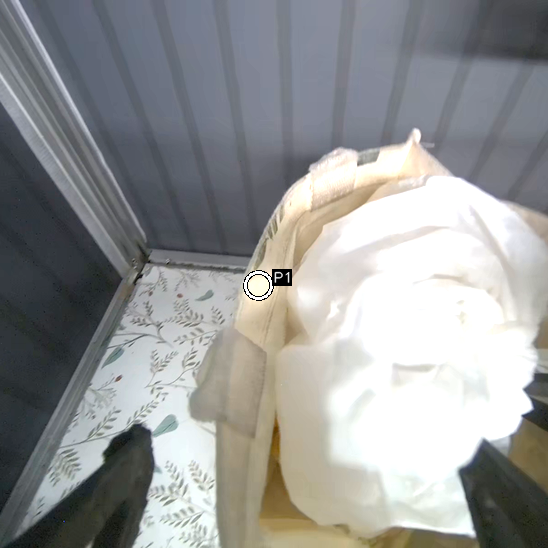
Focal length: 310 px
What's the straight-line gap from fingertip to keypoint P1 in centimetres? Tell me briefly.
Around 8.7 centimeters to keypoint P1.

